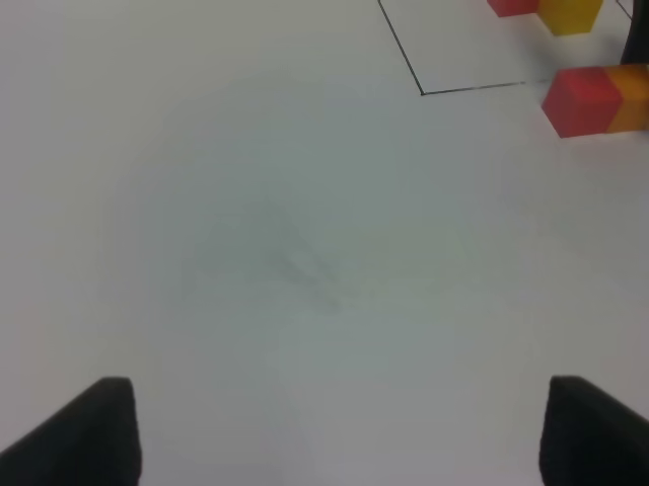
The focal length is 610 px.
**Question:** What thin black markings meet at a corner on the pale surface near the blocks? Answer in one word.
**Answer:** Lines

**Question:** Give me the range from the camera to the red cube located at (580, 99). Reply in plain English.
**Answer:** Estimated at 43.6 cm.

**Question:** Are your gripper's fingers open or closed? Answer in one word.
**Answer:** Open

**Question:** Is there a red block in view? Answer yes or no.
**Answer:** Yes

